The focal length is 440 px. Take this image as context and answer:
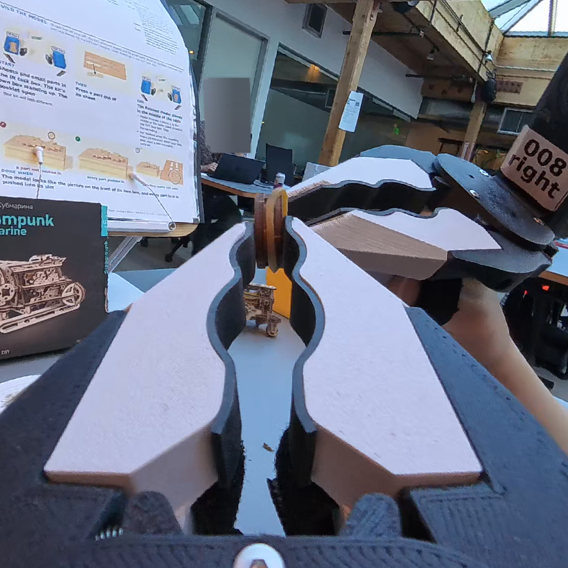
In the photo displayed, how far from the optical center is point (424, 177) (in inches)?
8.55

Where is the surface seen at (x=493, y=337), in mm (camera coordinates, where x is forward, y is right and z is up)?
(251, 115, -29)

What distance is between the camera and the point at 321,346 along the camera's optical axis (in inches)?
3.41

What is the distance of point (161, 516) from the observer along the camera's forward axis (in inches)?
2.35

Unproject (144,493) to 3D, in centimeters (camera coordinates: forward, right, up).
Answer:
(6.4, -2.0, -2.9)

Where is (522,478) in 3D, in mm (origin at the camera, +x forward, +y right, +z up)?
(66, 34, -28)

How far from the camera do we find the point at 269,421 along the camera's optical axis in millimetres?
491

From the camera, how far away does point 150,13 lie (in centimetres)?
66.4

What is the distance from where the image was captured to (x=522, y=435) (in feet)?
0.23

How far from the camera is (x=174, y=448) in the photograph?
0.224ft

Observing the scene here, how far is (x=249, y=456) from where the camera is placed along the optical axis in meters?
0.43

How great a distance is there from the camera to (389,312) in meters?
0.10
